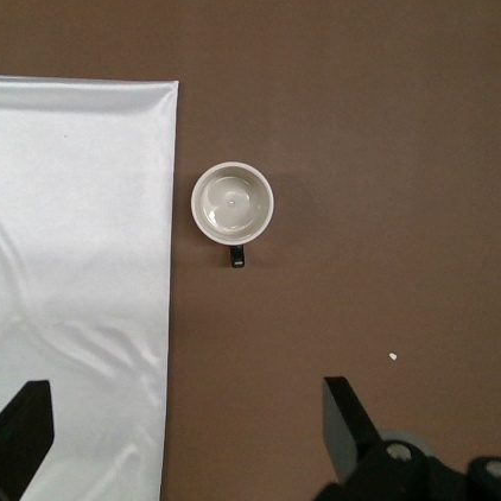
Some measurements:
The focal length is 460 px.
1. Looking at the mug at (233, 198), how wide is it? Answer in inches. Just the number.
4.0
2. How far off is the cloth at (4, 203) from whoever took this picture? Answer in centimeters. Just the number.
61.4
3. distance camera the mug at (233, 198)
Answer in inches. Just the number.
23.9
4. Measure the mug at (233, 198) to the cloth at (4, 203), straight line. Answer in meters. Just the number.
0.307
